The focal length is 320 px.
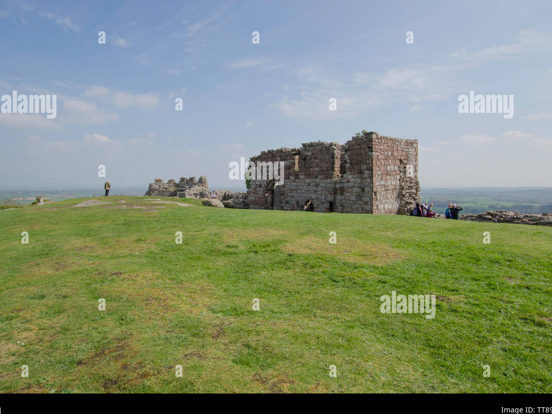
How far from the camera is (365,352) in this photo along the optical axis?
19.4 ft

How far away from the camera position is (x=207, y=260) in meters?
10.9

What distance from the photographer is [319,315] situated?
732 centimetres

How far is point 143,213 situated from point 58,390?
16097mm

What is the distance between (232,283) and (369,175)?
16.5 meters

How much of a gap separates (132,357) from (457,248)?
384 inches

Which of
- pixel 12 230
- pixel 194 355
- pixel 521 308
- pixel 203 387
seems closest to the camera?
pixel 203 387

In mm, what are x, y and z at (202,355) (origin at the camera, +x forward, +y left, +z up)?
(5738, 1312, -2624)

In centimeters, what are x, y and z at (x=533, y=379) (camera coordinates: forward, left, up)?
(519, -386, -259)

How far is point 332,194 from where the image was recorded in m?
25.3

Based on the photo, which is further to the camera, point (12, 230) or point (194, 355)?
point (12, 230)

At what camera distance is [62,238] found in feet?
45.3

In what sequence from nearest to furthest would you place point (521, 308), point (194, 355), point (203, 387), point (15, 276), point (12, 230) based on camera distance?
point (203, 387), point (194, 355), point (521, 308), point (15, 276), point (12, 230)

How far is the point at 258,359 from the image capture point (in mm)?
5667

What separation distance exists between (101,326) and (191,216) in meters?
11.7

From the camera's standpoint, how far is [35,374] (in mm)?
5095

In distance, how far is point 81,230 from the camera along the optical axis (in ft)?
50.9

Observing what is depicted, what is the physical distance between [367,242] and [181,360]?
323 inches

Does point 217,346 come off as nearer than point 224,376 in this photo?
No

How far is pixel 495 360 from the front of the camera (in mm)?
5638

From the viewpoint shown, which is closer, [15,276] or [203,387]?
[203,387]

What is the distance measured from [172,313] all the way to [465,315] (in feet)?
20.7

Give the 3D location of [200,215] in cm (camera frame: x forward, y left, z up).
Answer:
(1836, 438, -47)
